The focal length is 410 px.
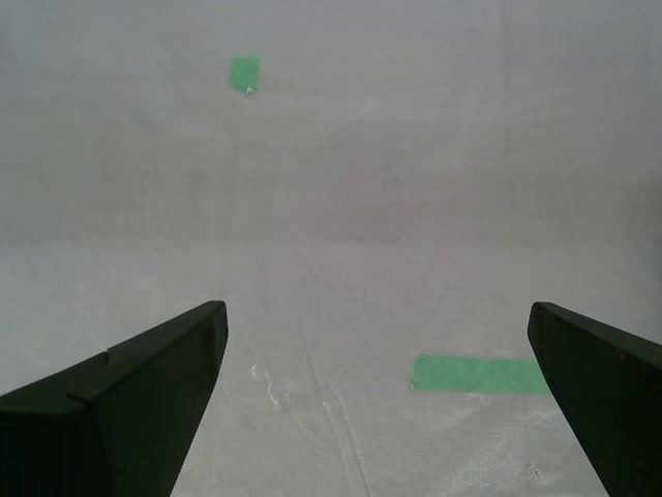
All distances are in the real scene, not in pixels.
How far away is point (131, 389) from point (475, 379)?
0.627 feet

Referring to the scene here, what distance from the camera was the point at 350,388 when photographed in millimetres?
217

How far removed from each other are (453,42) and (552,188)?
0.111 metres

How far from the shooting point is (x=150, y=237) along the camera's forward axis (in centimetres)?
23.2

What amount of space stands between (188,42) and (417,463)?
0.926 ft

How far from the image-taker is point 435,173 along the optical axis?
0.240 metres

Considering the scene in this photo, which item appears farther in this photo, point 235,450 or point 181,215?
point 181,215

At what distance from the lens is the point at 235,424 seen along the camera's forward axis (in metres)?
0.213

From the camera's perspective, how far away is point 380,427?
0.697 ft

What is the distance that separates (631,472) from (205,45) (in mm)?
286

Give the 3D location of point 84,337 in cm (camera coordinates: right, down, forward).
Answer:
(-14.0, 4.7, 22.1)

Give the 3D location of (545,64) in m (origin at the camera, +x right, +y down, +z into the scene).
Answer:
(0.130, -0.119, 0.254)

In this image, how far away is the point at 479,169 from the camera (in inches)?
9.48

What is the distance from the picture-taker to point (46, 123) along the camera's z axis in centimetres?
24.7

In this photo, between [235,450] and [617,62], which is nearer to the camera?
[235,450]

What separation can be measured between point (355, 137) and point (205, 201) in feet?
0.317

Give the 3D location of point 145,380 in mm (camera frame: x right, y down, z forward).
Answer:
(-34, 22, 70)

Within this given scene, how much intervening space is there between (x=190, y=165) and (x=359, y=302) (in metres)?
0.128

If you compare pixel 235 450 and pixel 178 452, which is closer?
pixel 178 452

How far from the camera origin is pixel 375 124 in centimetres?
24.6

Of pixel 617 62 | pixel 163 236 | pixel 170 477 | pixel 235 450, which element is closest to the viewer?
pixel 170 477

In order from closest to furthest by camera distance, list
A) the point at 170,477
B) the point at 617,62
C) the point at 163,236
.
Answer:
the point at 170,477 < the point at 163,236 < the point at 617,62

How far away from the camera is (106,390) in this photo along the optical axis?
0.061m
